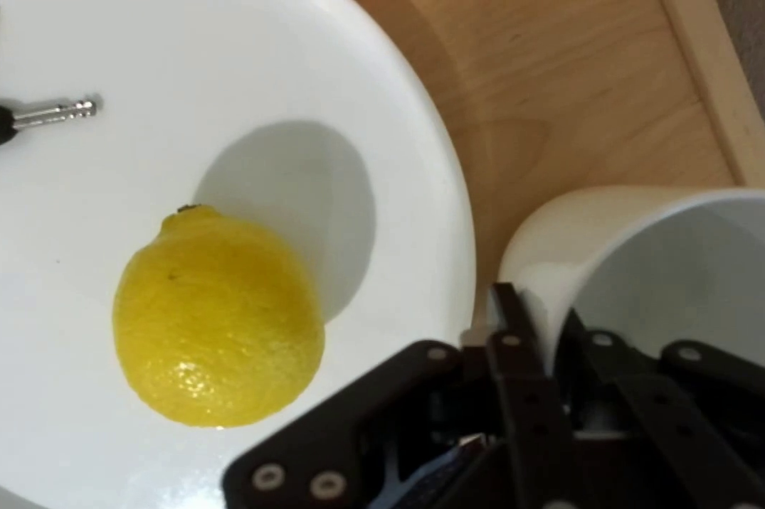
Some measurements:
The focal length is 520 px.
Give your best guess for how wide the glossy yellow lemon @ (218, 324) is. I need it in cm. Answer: Looks like 6.5cm.
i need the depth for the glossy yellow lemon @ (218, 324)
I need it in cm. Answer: Somewhere near 15.2cm.
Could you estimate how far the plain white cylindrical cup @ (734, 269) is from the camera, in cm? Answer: It's roughly 18.5cm from the lens.
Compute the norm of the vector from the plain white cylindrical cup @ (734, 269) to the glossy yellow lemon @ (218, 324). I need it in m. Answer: About 0.173m apart.
